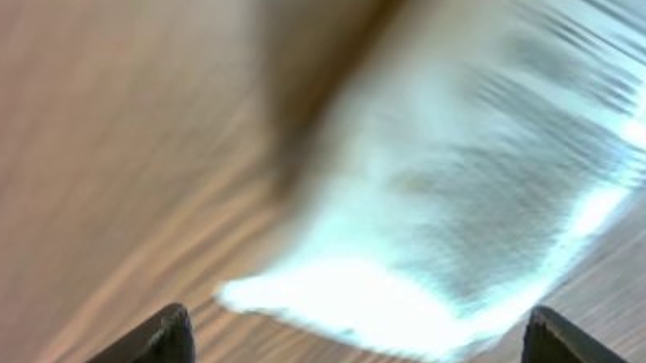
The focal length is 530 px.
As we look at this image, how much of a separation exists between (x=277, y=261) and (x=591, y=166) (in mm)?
103

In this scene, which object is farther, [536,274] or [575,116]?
[536,274]

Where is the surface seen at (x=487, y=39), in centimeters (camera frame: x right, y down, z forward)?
(4.3, -3.7, 13.4)

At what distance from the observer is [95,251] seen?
0.19 m

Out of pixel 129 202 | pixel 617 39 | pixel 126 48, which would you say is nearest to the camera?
pixel 617 39

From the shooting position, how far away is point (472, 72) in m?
0.14

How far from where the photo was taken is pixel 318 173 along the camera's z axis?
16.2 cm

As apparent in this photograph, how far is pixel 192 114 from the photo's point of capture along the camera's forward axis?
158mm

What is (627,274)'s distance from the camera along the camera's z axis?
164 mm

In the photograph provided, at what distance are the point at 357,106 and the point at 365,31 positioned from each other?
0.02 meters

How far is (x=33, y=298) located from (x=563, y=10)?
20.5 cm

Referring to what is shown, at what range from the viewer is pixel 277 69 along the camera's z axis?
14.7 cm

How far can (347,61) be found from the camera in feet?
0.47

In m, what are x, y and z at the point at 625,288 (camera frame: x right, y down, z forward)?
(0.098, 0.035, 0.167)

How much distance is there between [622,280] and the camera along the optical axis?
16.5cm

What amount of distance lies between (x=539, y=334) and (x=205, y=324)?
0.458ft

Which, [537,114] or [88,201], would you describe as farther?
[88,201]

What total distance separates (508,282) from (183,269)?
11.0cm

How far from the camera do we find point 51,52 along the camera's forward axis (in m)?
0.15

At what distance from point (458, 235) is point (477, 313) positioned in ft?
0.11

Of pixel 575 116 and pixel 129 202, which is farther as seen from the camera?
pixel 129 202

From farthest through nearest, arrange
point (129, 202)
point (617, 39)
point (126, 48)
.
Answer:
1. point (129, 202)
2. point (126, 48)
3. point (617, 39)

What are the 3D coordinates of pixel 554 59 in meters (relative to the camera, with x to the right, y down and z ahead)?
(0.061, -0.032, 0.134)
